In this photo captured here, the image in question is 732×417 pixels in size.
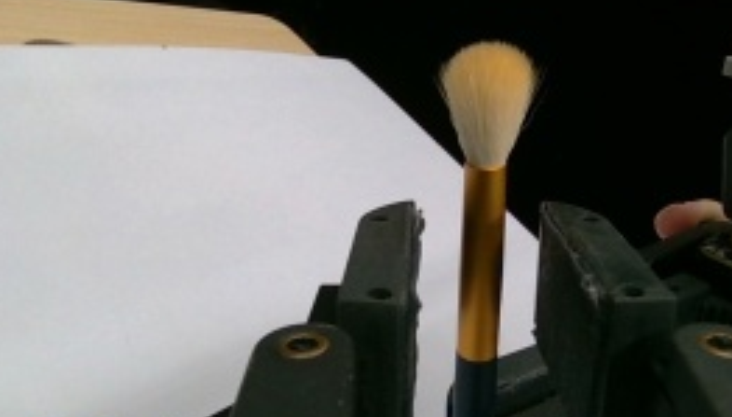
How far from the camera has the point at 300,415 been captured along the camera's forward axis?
0.061m

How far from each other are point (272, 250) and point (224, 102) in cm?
14.0

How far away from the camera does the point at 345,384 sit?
2.54 inches

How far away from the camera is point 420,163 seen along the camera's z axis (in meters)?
0.504

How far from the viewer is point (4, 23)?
0.432 metres

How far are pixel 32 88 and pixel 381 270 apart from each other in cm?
33.8

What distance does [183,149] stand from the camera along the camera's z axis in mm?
379

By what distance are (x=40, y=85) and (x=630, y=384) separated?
375mm

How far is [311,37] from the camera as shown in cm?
145.1

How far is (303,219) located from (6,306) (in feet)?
0.544

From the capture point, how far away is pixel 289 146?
434 millimetres

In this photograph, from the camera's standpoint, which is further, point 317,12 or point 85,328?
point 317,12

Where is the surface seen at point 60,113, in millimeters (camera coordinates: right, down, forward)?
(-165, -51, 356)

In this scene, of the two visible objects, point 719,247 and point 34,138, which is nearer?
point 719,247

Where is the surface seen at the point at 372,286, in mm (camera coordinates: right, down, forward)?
(1, 11, 82)

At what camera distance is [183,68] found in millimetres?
446

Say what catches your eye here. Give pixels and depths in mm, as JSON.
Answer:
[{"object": "brush", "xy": [481, 267], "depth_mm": 99}]

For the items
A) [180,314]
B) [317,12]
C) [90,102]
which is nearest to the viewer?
[180,314]
